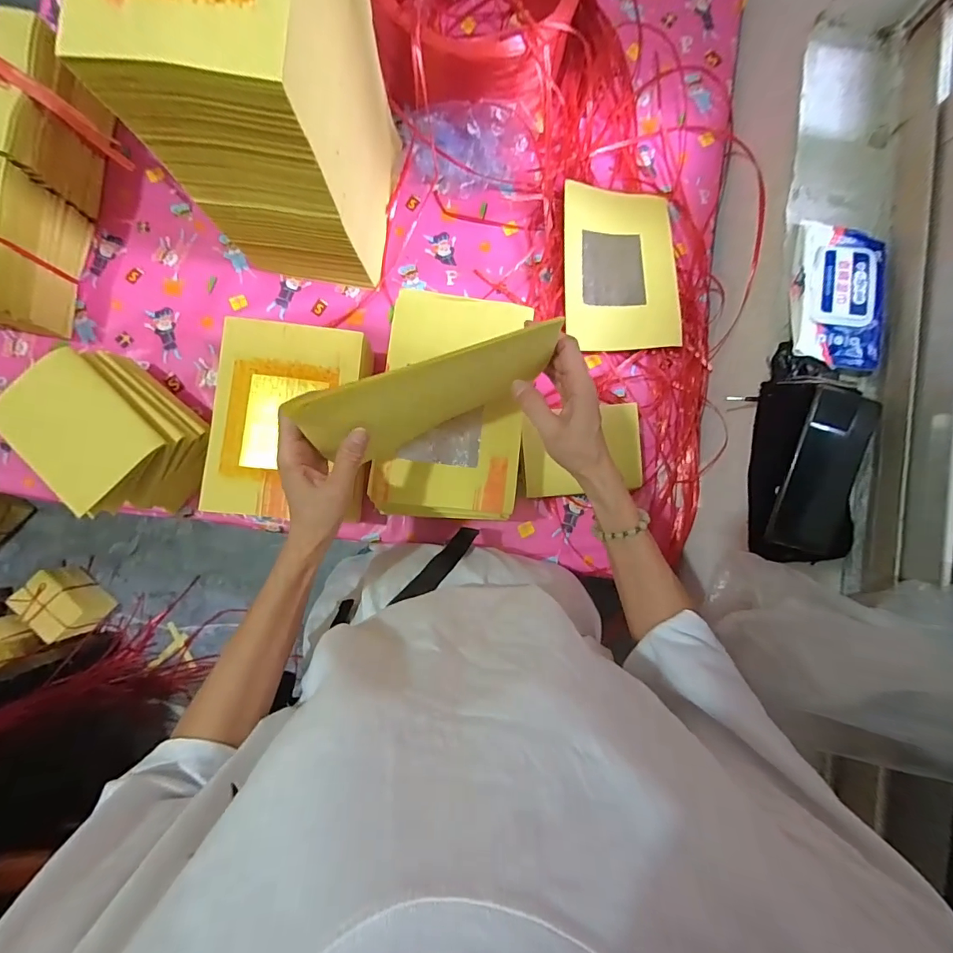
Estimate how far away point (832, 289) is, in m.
0.485
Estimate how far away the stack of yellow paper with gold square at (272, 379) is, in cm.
57.2
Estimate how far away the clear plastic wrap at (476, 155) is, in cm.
62.1
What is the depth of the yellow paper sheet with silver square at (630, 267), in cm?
63.2
